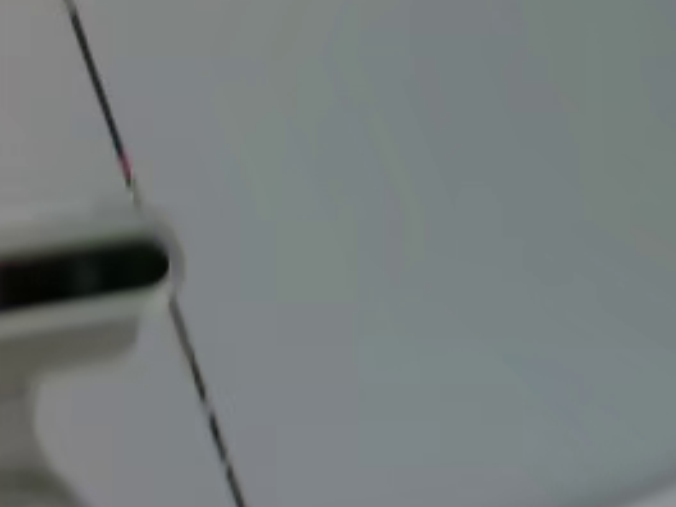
What's the camera depth reading for the spot at pixel (198, 275)?
a: 860 millimetres b: 451 millimetres
Answer:
a
What is the distance between the spot at pixel (257, 90) and the spot at pixel (244, 83), measured point to point?
Answer:
8 millimetres.
Camera distance of the spot at pixel (641, 364)?
a: 1609 millimetres b: 905 millimetres
Answer:
b
What's the distance from my viewpoint to the spot at pixel (385, 318)?
a: 877 millimetres b: 430 millimetres
Answer:
a
What's the distance to the spot at pixel (672, 247) from the camera position?
a: 1687 millimetres b: 896 millimetres
Answer:
b
How far does the spot at pixel (244, 83) lie from the point of view of this shot?
a: 1505 millimetres b: 847 millimetres
Answer:
b
Estimate depth: the spot at pixel (83, 19).
a: 472 millimetres b: 1459 millimetres c: 268 millimetres d: 830 millimetres
Answer:
d
In this picture, how far from the camera is the spot at pixel (257, 90)?
a: 848 millimetres b: 420 millimetres
Answer:
a
